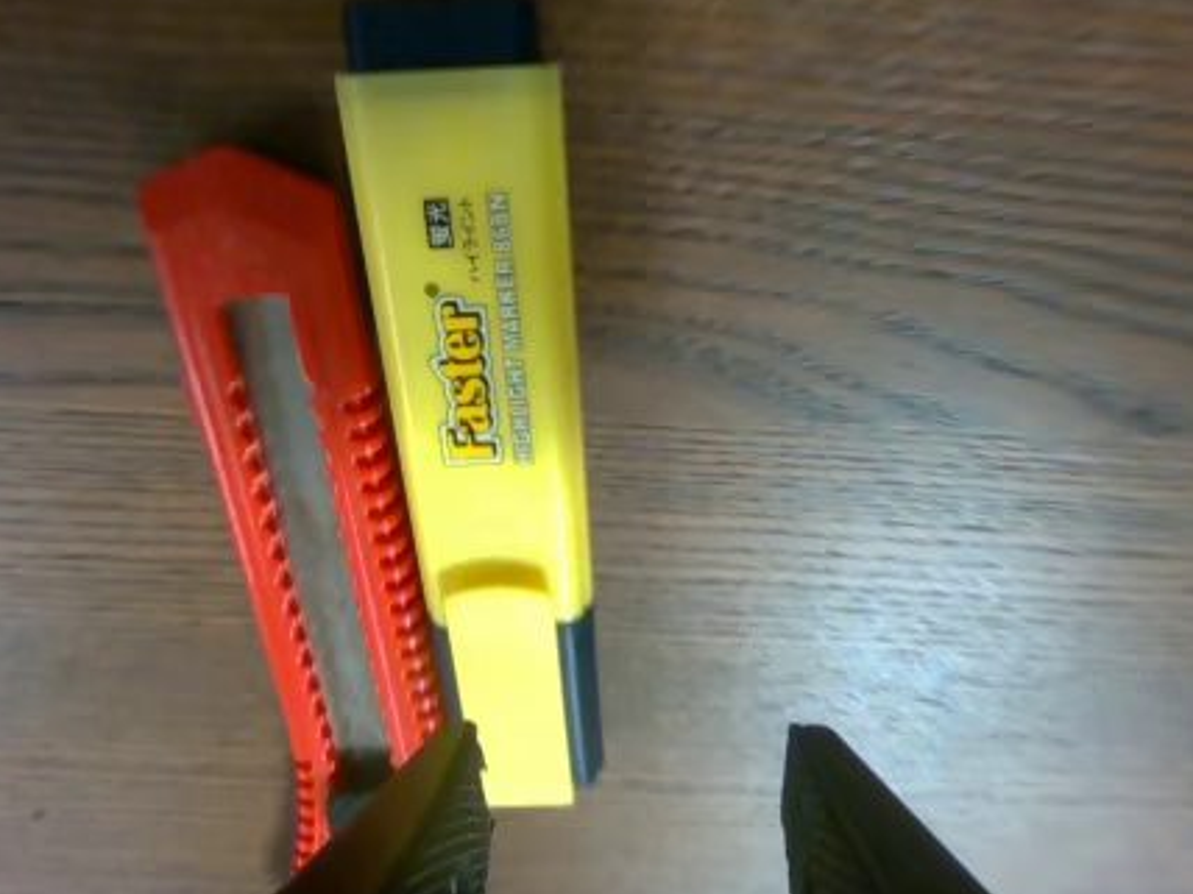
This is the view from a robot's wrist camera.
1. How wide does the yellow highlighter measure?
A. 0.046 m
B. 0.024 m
B
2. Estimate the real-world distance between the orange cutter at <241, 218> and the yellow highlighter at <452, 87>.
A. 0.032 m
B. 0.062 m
A
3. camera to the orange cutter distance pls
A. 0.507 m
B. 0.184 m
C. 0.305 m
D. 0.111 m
D
